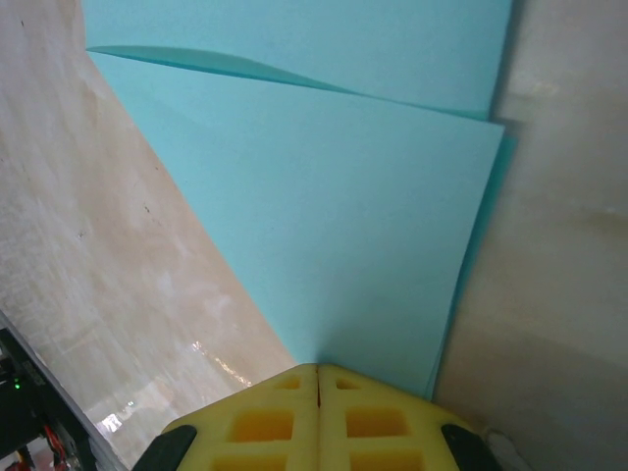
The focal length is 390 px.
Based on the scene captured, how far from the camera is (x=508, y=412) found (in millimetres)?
65

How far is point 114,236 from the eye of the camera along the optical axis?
148mm

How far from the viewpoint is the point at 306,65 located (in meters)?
0.066

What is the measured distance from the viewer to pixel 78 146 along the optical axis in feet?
0.468

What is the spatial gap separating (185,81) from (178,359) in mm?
103

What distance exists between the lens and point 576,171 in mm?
48

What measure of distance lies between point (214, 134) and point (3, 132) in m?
0.180

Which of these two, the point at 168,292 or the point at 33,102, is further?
the point at 33,102

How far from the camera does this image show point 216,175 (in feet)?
0.305

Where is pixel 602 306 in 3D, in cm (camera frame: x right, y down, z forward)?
(3.9, 0.9, 5.1)

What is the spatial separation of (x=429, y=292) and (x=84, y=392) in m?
0.288

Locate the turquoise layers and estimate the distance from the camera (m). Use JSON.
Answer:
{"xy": [324, 226], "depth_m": 0.076}

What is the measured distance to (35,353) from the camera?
346 millimetres

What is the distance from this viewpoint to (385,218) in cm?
6.7

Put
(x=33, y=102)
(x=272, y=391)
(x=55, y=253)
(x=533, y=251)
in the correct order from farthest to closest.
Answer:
1. (x=55, y=253)
2. (x=33, y=102)
3. (x=272, y=391)
4. (x=533, y=251)

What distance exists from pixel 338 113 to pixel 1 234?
32.0cm

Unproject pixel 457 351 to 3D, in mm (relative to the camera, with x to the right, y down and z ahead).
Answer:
(25, 20, 68)

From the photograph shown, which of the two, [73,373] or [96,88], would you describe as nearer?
[96,88]
